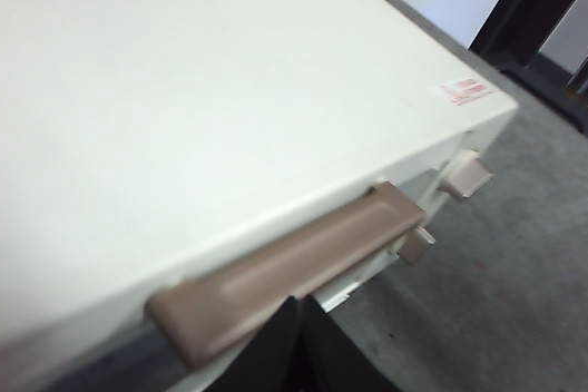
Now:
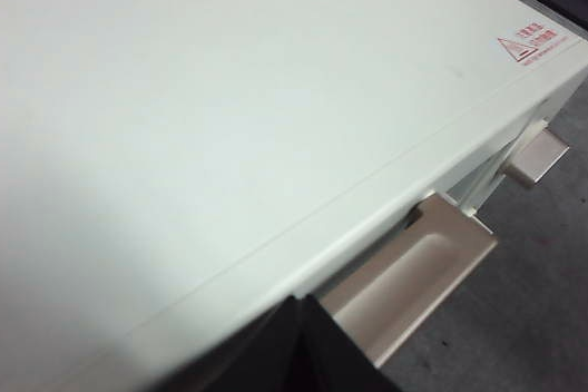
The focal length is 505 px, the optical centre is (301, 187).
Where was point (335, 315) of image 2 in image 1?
[309, 240]
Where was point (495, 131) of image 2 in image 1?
[430, 143]
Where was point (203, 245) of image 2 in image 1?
[235, 178]
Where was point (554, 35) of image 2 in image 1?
[482, 88]
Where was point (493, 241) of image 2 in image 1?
[422, 213]
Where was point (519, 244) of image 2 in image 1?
[461, 266]
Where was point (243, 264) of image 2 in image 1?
[259, 192]
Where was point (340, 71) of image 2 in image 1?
[326, 91]
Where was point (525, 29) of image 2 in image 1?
[462, 82]
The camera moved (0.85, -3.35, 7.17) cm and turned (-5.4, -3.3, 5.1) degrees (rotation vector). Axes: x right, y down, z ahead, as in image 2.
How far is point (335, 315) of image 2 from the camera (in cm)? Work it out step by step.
In image 1: (309, 240)
Lens distortion: small
Corrected for the turn = (309, 240) rotated by (5.4, 3.3, -5.1) degrees = (341, 190)
Shift in y = 190 - 315 = -125 px
Pixels from centre = 190 - 187 = 3 px
Depth = (focal length * move down - pixels from centre * move ahead) / shift = (505 * (-3.35) - 3 * 7.17) / (-125) = (-1691.75 - 21.51) / (-125) = -1713.26 / (-125) = 13.7 cm
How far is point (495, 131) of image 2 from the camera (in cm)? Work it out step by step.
In image 1: (430, 143)
Lens distortion: small
Corrected for the turn = (430, 143) rotated by (5.4, 3.3, -5.1) degrees = (457, 80)
Shift in y = 80 - 131 = -51 px
Pixels from centre = 80 - 187 = -107 px
Depth = (focal length * move down - pixels from centre * move ahead) / shift = (505 * (-3.35) - (-107) * 7.17) / (-51) = (-1691.75 - (-767.19)) / (-51) = -924.56 / (-51) = 18.1 cm
